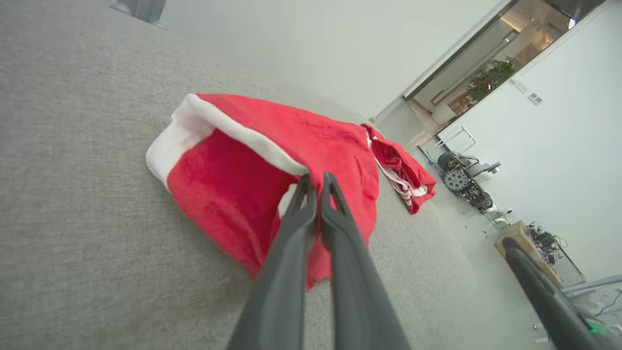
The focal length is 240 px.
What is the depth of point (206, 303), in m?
0.13
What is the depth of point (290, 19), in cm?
61.3
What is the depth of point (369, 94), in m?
1.00
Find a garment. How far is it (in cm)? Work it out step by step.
Pixel: (236, 148)
Endpoints: (242, 264), (280, 105)
Span in the image = √((280 - 242)² + (264 - 105)²) = 163 px
Real span ≈ 11.1 cm
Distance = focal length · real span / span in the image = 240 · 11.1 / 163 = 16.3 cm
